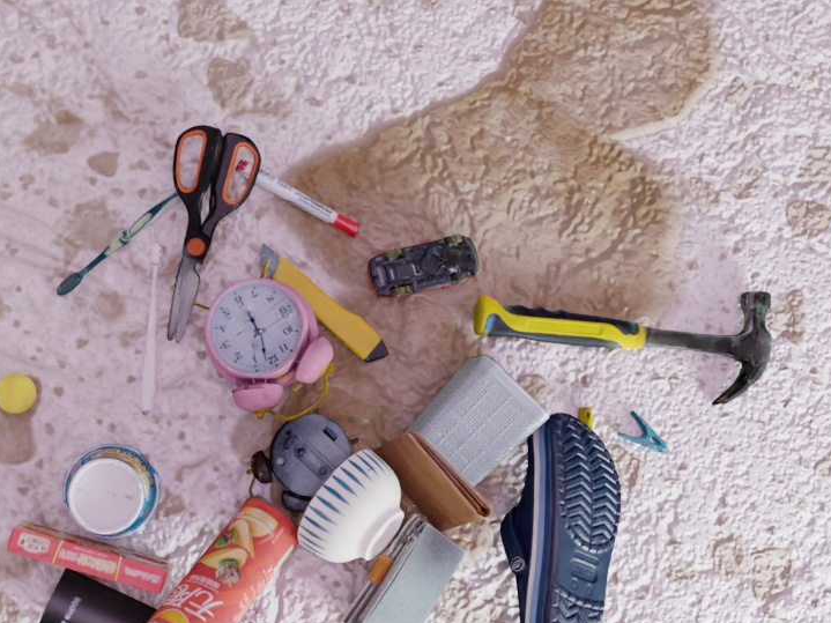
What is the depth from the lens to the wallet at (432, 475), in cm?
106.5
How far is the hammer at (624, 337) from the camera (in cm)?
113.3
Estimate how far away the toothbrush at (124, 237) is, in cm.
110.0
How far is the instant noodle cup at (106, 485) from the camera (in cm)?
102.9
